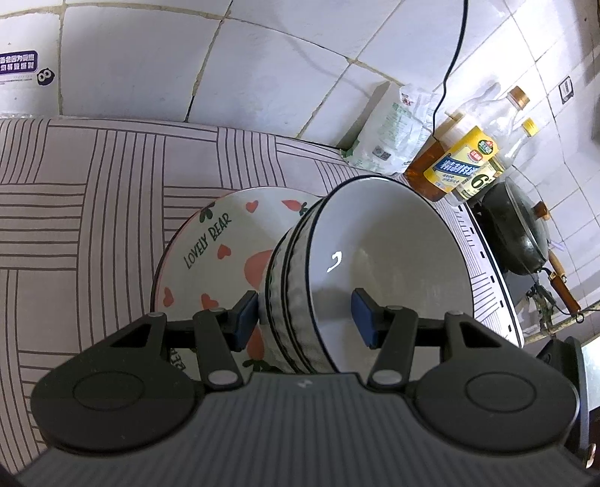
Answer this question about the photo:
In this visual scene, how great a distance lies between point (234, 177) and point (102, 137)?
130mm

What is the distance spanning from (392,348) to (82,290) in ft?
0.56

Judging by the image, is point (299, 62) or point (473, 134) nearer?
point (299, 62)

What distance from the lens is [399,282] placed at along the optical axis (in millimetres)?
172

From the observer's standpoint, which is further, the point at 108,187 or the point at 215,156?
the point at 215,156

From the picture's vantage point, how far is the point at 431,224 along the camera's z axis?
0.16 meters

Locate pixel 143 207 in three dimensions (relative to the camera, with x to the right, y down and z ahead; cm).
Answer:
(-11.5, -2.2, 18.1)

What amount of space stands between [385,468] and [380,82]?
0.34 metres

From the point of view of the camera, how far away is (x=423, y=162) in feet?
1.35

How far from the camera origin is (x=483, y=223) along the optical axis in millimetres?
556

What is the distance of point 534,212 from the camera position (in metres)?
0.53

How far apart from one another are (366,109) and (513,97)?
0.807ft

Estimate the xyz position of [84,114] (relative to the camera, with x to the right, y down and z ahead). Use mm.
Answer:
(-207, -117, 188)

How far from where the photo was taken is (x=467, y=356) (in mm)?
64

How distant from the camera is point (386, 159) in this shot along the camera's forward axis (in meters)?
0.34

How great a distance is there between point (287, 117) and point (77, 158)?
0.22 meters

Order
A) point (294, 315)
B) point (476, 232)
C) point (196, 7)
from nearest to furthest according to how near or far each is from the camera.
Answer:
point (294, 315), point (196, 7), point (476, 232)

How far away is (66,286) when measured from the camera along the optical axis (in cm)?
12.6

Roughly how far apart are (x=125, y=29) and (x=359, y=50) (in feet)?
0.73

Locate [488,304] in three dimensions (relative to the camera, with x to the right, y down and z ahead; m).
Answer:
(0.317, 0.113, 0.392)

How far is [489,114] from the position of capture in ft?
1.08

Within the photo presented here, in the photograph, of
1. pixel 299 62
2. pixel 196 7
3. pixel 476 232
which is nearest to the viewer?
pixel 196 7

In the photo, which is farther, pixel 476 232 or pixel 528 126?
pixel 476 232
